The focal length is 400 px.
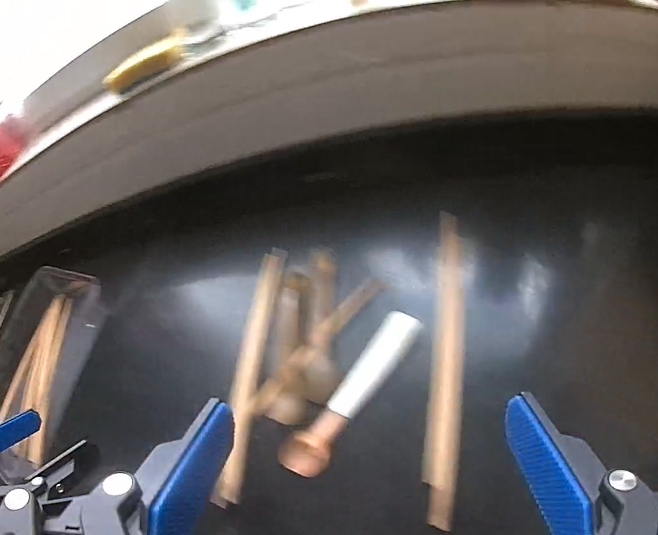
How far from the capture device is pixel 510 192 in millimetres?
361

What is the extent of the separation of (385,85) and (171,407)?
14.83 inches

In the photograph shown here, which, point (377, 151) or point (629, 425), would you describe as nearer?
point (629, 425)

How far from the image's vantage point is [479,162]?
39.7 centimetres

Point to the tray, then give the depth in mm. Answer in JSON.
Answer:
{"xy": [40, 353], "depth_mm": 433}

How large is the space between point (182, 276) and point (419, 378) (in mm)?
287

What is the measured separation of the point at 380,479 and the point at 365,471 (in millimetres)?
12

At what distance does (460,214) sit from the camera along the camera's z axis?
36.2 cm

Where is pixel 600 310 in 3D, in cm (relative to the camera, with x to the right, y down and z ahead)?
(21.6, 3.1, 26.3)

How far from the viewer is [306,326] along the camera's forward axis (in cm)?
33.1

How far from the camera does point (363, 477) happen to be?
24.9 cm

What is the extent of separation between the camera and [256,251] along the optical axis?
415mm

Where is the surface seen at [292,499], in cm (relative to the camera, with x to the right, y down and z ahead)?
(-3.0, 16.7, 25.3)

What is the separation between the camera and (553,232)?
0.318 m

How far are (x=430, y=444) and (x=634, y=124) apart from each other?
42.1 centimetres

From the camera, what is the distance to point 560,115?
36.0 cm

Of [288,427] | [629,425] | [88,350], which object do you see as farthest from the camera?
[88,350]

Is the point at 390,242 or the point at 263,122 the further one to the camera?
the point at 263,122
